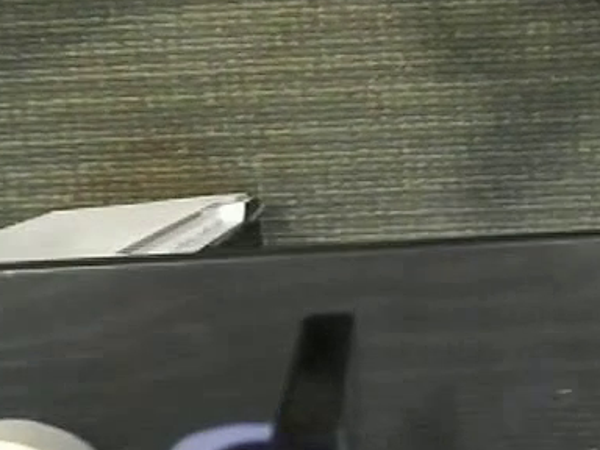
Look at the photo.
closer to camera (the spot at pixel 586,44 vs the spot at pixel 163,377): the spot at pixel 163,377
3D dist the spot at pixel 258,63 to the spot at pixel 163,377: 29.6 in
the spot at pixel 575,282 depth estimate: 16.5 in
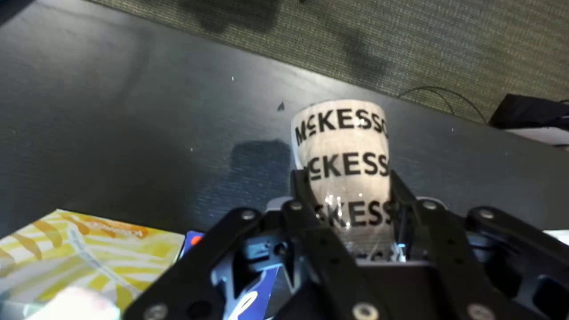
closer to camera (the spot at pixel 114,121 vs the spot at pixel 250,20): the spot at pixel 114,121
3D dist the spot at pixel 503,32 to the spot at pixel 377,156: 48.9 in
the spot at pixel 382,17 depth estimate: 40.9 in
